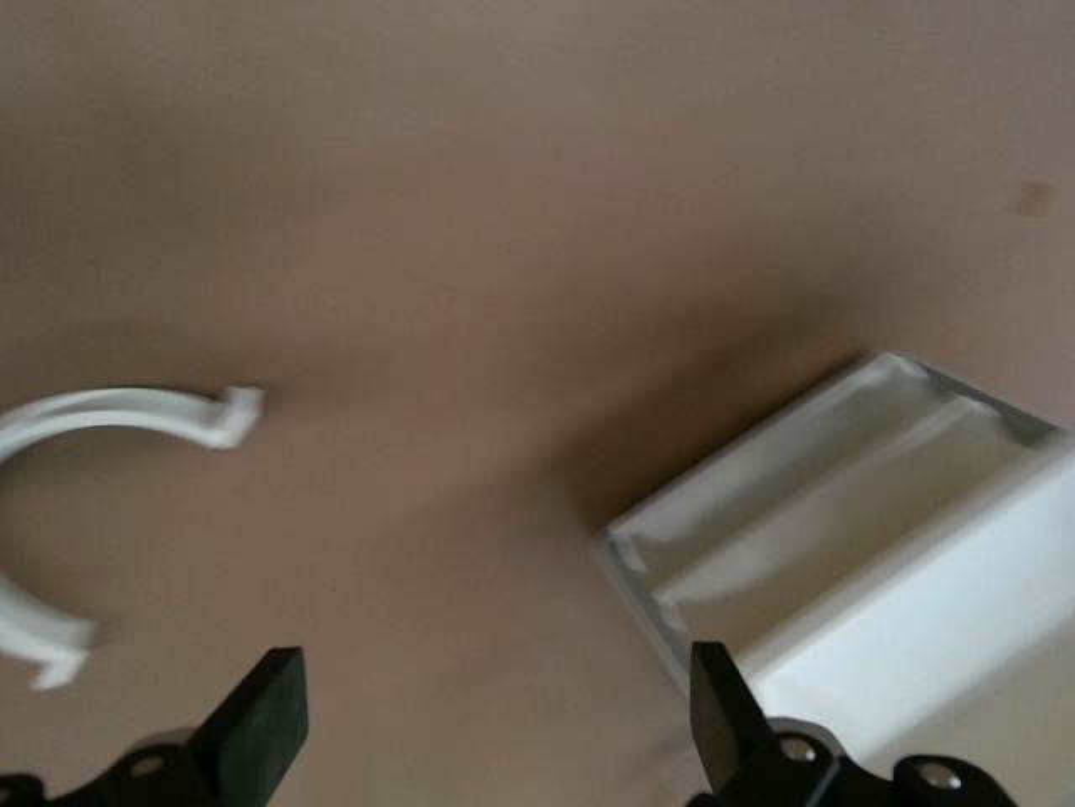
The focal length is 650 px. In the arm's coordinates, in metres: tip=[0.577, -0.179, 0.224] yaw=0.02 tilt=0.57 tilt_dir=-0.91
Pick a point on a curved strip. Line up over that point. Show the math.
Curved strip: at (42, 634)
Where the gripper would land: (367, 327)
Gap right in the picture ≈ -0.198 m
Gap up in the picture ≈ -0.138 m
Picture right, in the arm's axes = (cos(yaw), sin(yaw)) = (cos(0.02), sin(0.02)) = (1.000, 0.020)
Picture up, in the arm's axes = (-sin(yaw), cos(yaw)) = (-0.020, 1.000)
Move = gap right × picture right + gap up × picture up = -0.198 × (1.000, 0.020) + (-0.138) × (-0.020, 1.000) = (-0.195, -0.142) m
Target = tip + move = (0.577, -0.179) + (-0.195, -0.142) = (0.382, -0.321) m
Length of the move = √((-0.195)² + (-0.142)²) = 0.241 m
Lined up already (within 0.02 m)? 0.241 ≥ 0.02, so no
